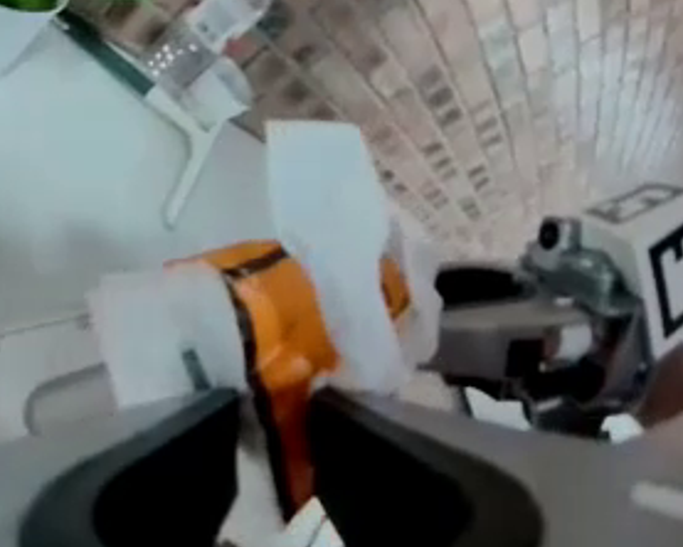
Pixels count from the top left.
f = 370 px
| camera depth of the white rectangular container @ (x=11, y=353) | 7 inches |
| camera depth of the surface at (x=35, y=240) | 8 inches |
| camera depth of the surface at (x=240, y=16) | 12 inches |
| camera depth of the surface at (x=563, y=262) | 8 inches |
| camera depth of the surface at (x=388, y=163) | 29 inches |
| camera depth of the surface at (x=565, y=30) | 21 inches |
